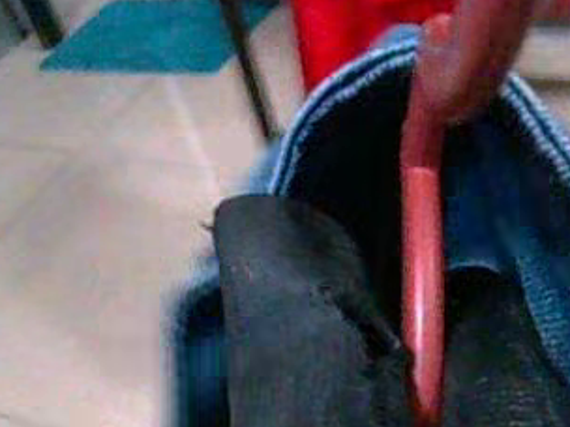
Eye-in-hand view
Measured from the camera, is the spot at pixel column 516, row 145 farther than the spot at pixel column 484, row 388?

yes

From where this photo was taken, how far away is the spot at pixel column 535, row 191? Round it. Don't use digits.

nine centimetres

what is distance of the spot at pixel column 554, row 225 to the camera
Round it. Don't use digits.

nine centimetres

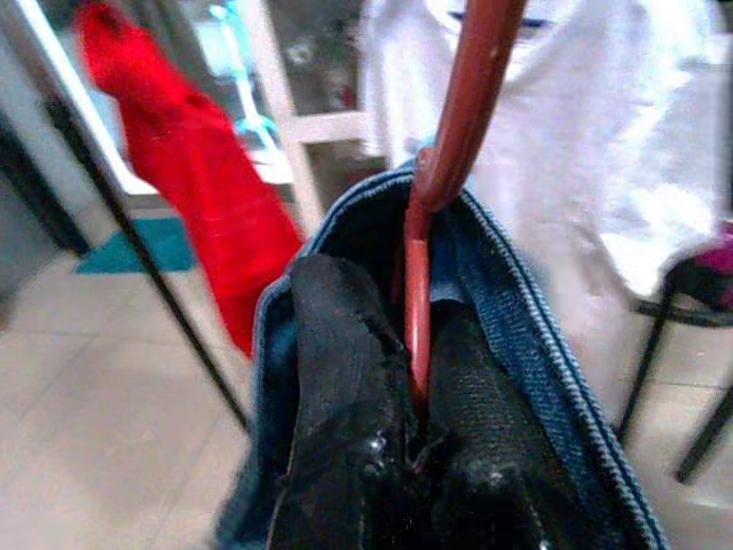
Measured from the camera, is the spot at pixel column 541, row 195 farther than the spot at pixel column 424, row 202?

yes

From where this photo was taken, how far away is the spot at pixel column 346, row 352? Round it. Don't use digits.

seven centimetres

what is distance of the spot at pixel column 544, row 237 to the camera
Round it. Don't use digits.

fifty-two centimetres

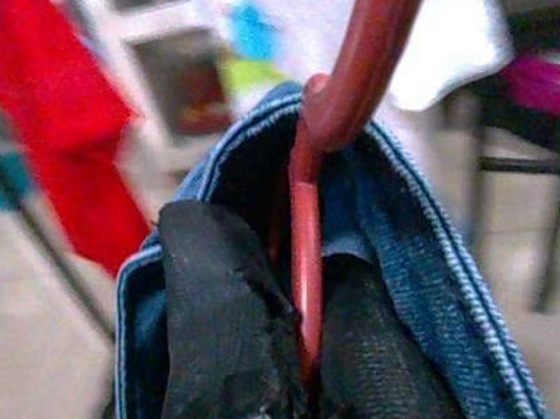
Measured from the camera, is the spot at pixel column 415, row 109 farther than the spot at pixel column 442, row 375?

yes

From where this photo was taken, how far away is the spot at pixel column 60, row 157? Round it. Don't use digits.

sixty centimetres

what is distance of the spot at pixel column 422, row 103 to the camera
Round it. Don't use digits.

sixty centimetres

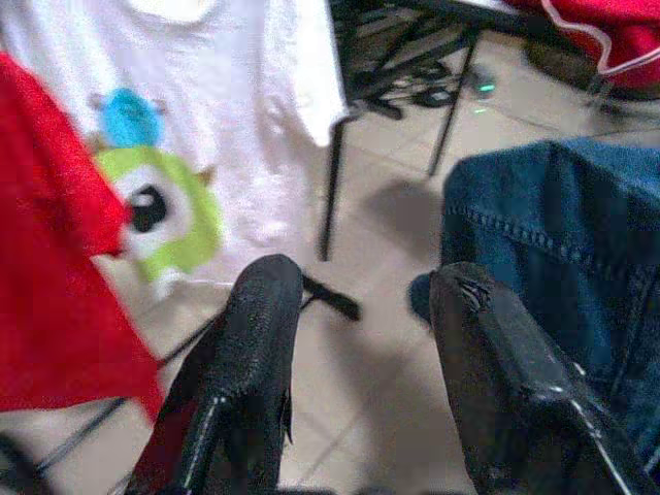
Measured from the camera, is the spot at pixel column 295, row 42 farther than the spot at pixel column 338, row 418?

no

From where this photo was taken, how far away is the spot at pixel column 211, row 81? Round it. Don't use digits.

fifty-six centimetres

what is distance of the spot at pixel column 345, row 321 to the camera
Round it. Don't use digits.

ninety-eight centimetres

